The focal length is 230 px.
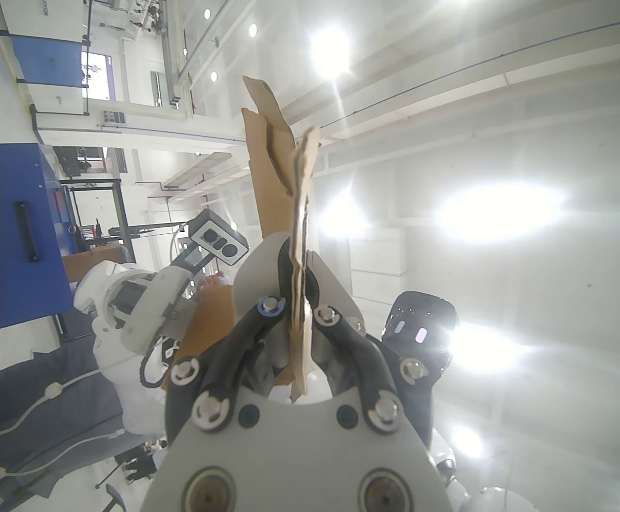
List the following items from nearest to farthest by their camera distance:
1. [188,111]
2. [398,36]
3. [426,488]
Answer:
[426,488] → [398,36] → [188,111]

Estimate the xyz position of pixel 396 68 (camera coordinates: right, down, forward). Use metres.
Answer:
(1.661, -3.260, 3.869)

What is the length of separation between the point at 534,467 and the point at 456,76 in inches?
252.91

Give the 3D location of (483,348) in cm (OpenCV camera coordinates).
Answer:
(305.9, 155.4, 373.6)

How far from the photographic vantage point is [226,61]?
17.916 feet

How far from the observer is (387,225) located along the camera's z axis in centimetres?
451.4

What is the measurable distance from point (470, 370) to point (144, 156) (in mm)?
9402

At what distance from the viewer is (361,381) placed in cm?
6.8

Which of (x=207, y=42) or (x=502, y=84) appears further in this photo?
(x=207, y=42)

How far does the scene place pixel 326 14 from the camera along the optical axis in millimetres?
3832

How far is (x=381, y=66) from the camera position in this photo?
12.949 feet

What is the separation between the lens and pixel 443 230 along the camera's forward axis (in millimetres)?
3952

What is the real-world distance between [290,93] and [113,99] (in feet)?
14.06

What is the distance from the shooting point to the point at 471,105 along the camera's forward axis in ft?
11.76

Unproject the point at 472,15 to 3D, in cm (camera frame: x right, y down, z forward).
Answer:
(247.5, -345.5, 292.9)

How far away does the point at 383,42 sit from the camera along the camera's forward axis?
11.963 feet

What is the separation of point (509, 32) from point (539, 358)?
478.7 centimetres

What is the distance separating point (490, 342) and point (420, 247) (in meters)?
1.92

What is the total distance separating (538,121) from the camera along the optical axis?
304.1 cm

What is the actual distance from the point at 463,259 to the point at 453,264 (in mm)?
169

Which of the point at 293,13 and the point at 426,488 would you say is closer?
the point at 426,488

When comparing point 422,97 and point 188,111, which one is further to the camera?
point 188,111

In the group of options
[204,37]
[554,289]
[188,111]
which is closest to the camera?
[554,289]
